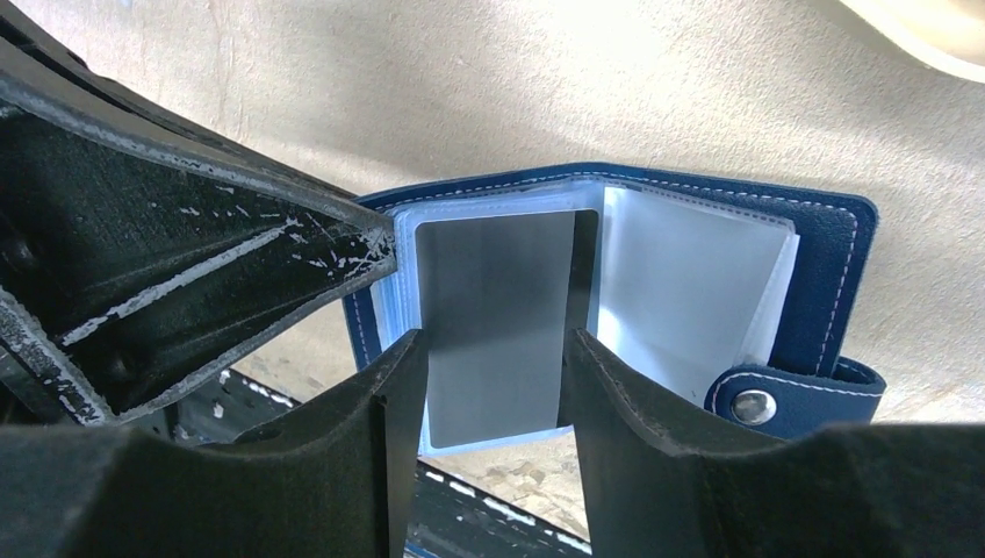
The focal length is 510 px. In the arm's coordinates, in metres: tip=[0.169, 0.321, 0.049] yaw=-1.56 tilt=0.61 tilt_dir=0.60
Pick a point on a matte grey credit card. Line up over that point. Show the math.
Matte grey credit card: at (504, 266)
Going straight down, the gripper lands at: (506, 326)
Error right in the image ~ -0.001 m
Error up in the image ~ 0.020 m
Image right, in the arm's axes = (cos(yaw), sin(yaw)) = (cos(-1.56), sin(-1.56)) = (0.011, -1.000)
Image up, in the arm's axes = (-sin(yaw), cos(yaw)) = (1.000, 0.011)
Move = error right * image right + error up * image up = -0.001 * (0.011, -1.000) + 0.020 * (1.000, 0.011) = (0.020, 0.001) m
Goal = tip + move = (0.169, 0.321) + (0.020, 0.001) = (0.189, 0.322) m
Length of the move = sqrt(0.020**2 + 0.001**2) = 0.02002 m
Lined up to begin with (within 0.02 m)? 0.02002 >= 0.02, so no
